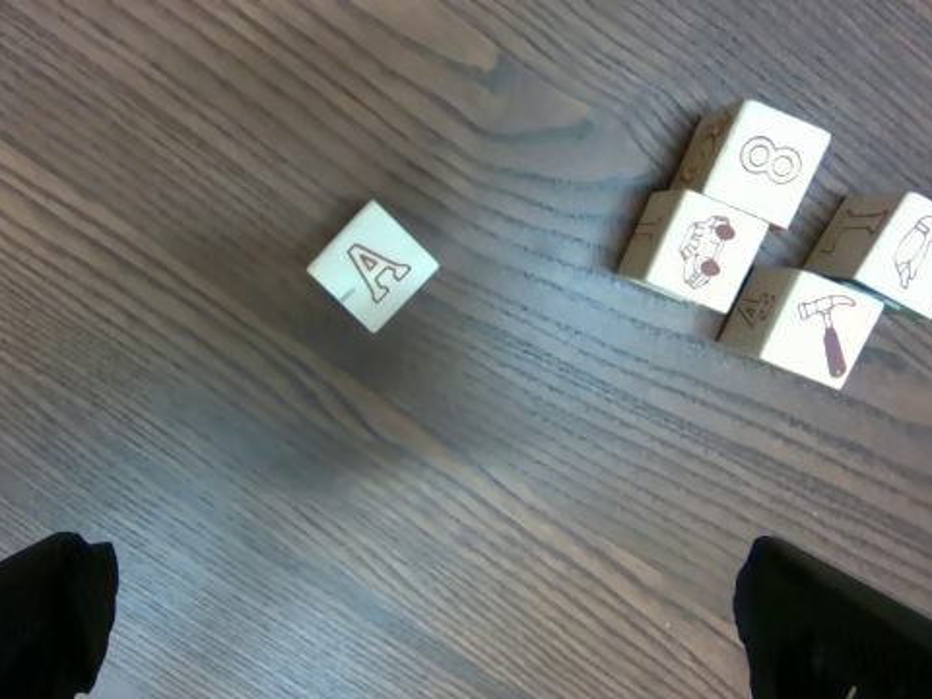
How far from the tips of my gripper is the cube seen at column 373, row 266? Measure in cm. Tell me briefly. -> Roughly 11.7cm.
